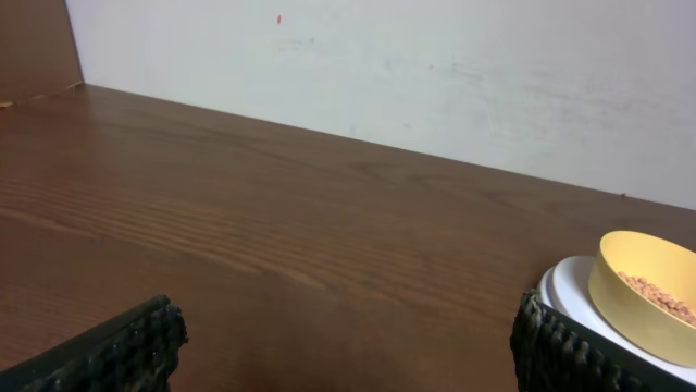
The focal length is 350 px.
1. Is the white digital scale @ 563,290 less than 200 mm from where the fingers end?
No
2. From the tips of the fingers, how far is it to the bowl @ 636,254? (in millimeters) Answer in a sentence.
Measured from the fingertips, the bowl @ 636,254 is 353 mm away.
